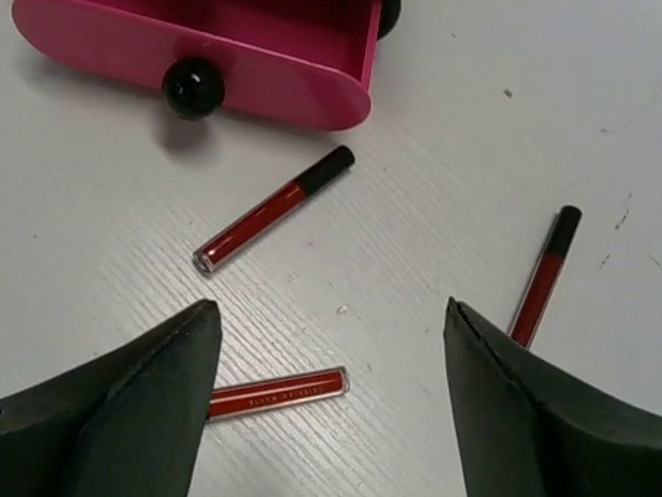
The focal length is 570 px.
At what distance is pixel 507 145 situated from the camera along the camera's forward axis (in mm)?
363

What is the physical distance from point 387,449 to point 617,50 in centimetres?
34.7

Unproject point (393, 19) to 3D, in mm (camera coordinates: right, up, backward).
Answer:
(37, 135, -337)

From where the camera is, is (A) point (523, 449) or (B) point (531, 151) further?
(B) point (531, 151)

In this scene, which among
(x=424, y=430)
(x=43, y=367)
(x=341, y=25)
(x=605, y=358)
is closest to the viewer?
(x=43, y=367)

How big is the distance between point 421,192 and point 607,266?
0.125 m

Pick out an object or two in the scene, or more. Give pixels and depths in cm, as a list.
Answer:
- open pink drawer (107, 46): 28.8 cm

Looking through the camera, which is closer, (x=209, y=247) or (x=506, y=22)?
(x=209, y=247)

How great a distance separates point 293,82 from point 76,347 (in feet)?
0.534

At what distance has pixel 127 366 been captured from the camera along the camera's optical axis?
99mm

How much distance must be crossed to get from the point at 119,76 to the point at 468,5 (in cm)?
24.7

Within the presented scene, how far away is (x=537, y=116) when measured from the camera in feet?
1.242

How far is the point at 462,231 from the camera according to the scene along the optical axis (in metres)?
0.330

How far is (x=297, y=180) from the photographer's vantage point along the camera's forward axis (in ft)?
1.018

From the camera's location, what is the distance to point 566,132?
379mm

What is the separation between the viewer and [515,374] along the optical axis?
9.4 cm

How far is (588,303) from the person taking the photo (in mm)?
329

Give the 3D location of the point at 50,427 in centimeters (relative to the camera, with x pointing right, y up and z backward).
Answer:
(-3.4, -2.2, -7.1)
